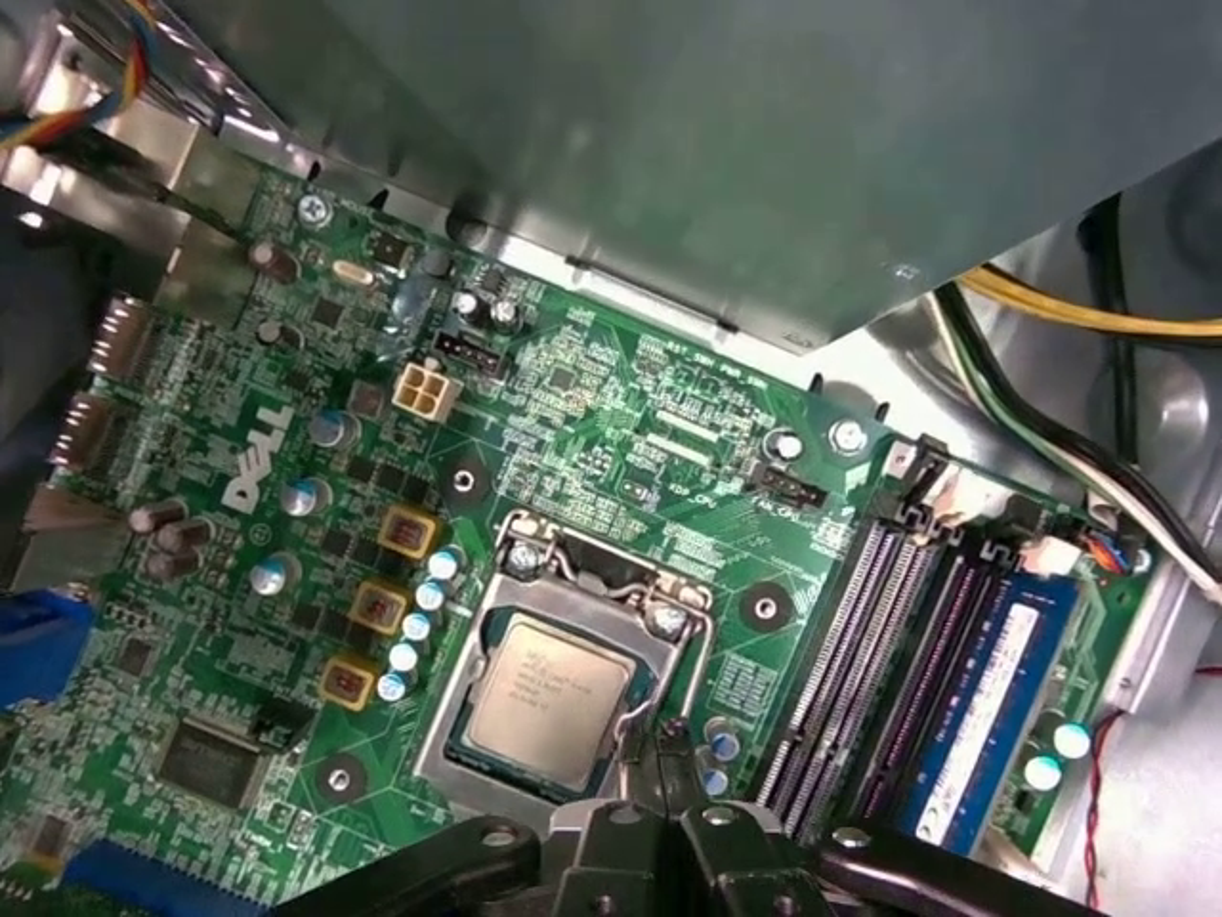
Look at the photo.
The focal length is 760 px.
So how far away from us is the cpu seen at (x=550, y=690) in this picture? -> 16.9cm
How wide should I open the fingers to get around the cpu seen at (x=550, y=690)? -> 3.1cm
